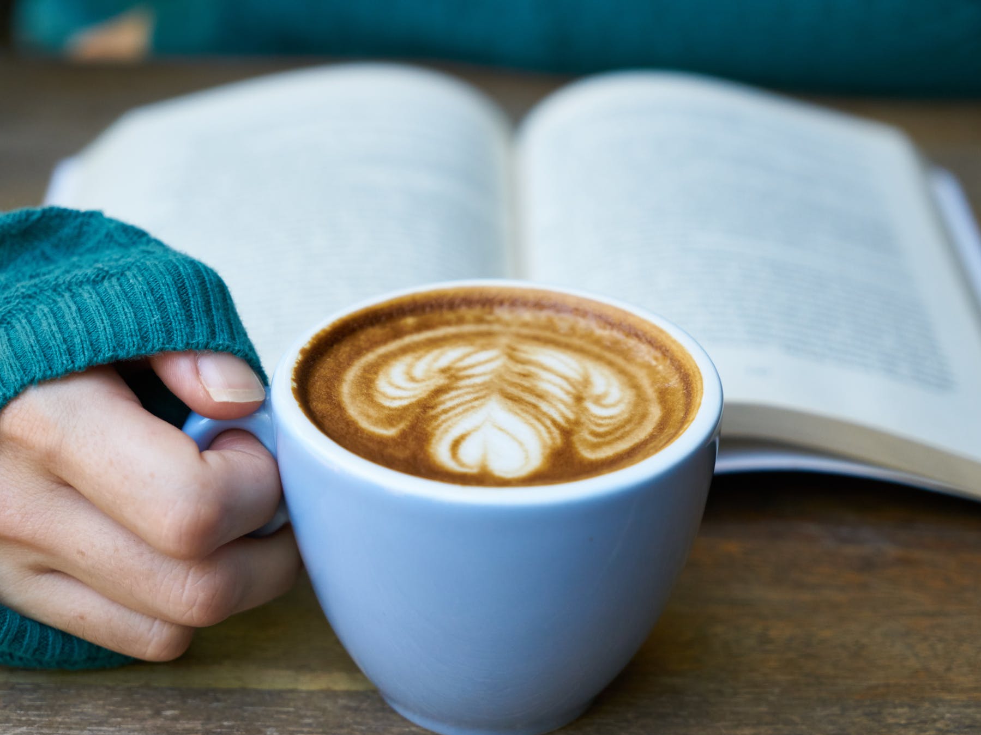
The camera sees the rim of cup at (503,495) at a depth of 30 centimeters.
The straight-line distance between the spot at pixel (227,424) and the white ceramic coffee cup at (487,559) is 8 centimeters.
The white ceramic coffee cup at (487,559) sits 31 centimeters from the camera.
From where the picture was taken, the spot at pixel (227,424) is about 35 centimeters away.
